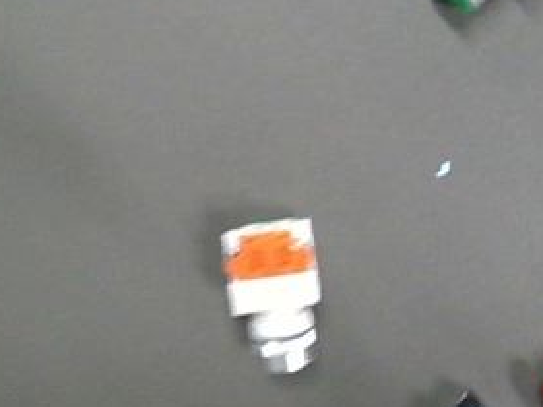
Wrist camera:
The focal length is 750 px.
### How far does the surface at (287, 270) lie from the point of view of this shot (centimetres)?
Along the camera's viewing axis, the surface at (287, 270) is 31.1 centimetres out.

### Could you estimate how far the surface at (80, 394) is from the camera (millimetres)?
The camera is separated from the surface at (80, 394) by 356 millimetres.

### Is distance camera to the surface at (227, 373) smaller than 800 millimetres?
yes

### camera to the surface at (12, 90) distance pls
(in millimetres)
From the lens, the surface at (12, 90) is about 338 millimetres away.

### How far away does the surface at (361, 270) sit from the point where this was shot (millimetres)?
The depth of the surface at (361, 270) is 341 millimetres.

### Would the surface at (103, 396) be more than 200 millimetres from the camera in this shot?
yes

